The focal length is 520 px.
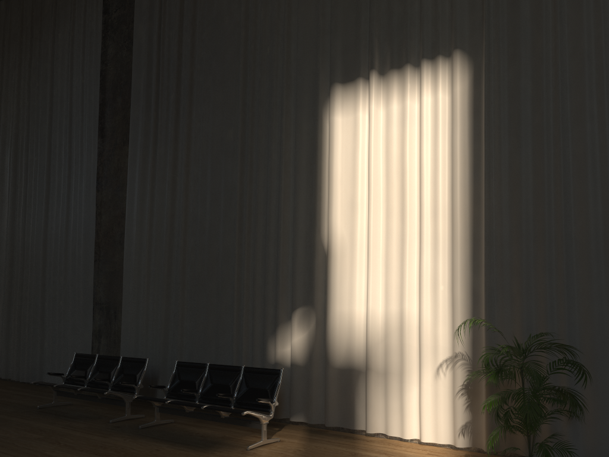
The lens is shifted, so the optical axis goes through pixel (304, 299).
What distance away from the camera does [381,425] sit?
6201mm

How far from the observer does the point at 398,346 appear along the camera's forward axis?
19.9 feet

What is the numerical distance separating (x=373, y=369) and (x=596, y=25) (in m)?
4.18

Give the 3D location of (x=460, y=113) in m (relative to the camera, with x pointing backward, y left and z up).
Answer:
(-5.78, -1.73, 2.06)

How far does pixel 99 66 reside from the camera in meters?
9.75

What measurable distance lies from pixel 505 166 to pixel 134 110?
21.2 ft

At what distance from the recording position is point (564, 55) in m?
5.25

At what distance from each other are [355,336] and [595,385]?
2.59 m

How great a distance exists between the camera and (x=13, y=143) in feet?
37.0

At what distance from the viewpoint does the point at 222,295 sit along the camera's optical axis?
25.2 ft

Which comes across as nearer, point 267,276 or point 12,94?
point 267,276

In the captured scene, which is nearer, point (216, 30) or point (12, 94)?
point (216, 30)

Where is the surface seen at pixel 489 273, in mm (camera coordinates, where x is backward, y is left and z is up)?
(-5476, -1941, 270)

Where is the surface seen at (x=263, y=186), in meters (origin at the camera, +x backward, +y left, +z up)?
(-7.37, 0.58, 1.59)

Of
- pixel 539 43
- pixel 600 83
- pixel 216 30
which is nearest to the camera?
pixel 600 83

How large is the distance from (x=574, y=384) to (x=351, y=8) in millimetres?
5220

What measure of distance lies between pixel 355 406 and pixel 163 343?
11.5ft

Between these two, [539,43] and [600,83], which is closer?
[600,83]

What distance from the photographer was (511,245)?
17.8 ft

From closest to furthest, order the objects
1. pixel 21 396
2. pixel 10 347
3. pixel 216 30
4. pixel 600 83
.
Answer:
pixel 600 83 → pixel 216 30 → pixel 21 396 → pixel 10 347

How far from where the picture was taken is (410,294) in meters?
6.02

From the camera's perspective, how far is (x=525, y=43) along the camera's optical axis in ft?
17.9

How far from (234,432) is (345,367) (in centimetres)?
159
